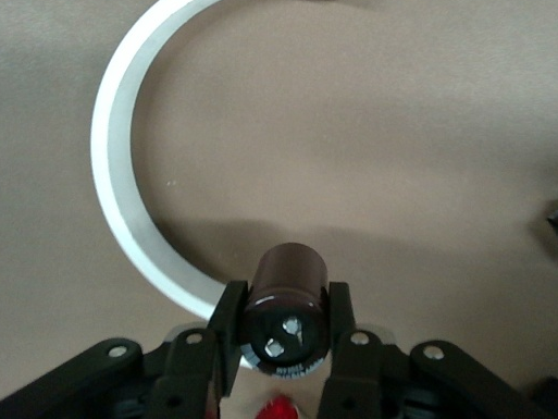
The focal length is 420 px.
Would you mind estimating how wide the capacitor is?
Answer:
About 27 millimeters
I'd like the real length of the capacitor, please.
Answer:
About 47 millimeters
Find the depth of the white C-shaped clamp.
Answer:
About 186 millimeters
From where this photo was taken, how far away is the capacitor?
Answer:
About 129 millimeters
